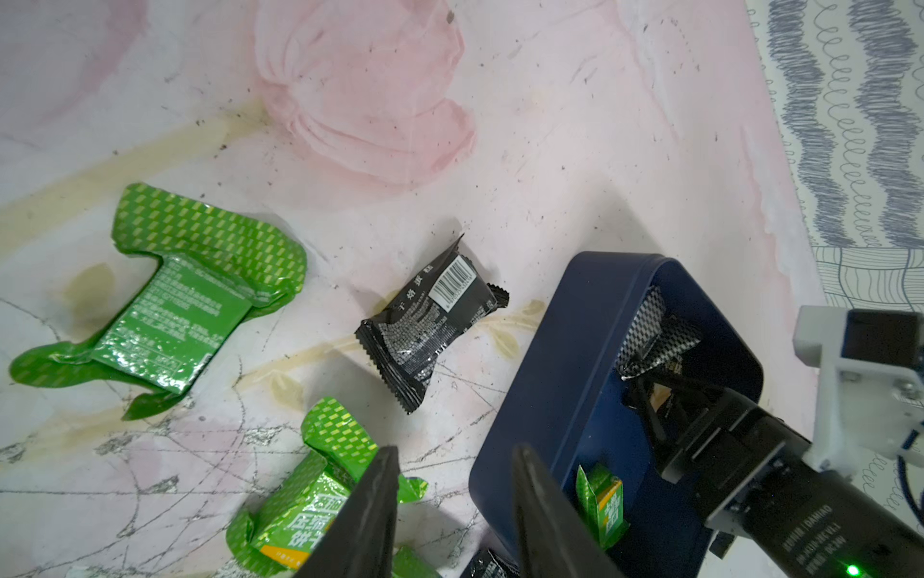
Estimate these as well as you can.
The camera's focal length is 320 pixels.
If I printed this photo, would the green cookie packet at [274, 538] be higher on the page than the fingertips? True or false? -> False.
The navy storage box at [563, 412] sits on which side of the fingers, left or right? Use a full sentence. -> Relative to the gripper, the navy storage box at [563, 412] is on the right.
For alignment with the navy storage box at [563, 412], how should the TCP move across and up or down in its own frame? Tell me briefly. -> The gripper should go 5.9 centimeters right and 5.2 centimeters down.
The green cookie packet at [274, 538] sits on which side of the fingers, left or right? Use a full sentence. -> Relative to the gripper, the green cookie packet at [274, 538] is on the left.
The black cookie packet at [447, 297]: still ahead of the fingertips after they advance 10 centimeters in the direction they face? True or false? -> False.
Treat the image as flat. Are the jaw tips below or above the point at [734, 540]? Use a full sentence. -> The jaw tips appear above the point at [734, 540] in the image.
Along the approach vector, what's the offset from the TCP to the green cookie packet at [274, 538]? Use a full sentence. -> The green cookie packet at [274, 538] lies ahead of the gripper tips, along the gripper axis, by 1.8 centimeters.
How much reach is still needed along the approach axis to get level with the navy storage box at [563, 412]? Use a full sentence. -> Measured along the approach axis, the fingertips are short of the navy storage box at [563, 412] by 6.6 centimeters.
